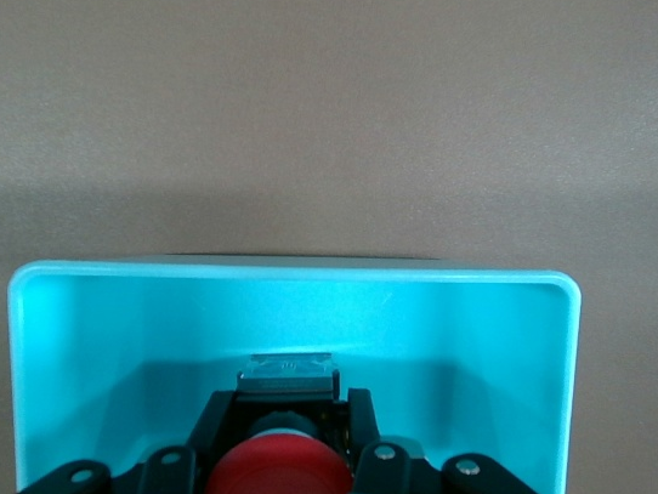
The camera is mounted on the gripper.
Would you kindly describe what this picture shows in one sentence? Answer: A black gripper with a rounded red part in front of it is seen over an otherwise empty-looking cyan bin on a plain greyish-brown surface.
The spot @ (x=274, y=490) to the cyan bin @ (x=294, y=313), how far, in centimeters? Number only. Answer: 8.5
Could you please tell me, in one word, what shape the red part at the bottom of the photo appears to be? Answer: Round
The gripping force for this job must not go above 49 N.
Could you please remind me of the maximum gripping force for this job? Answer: The maximum gripping force is 49 N.
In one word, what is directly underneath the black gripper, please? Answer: Bin
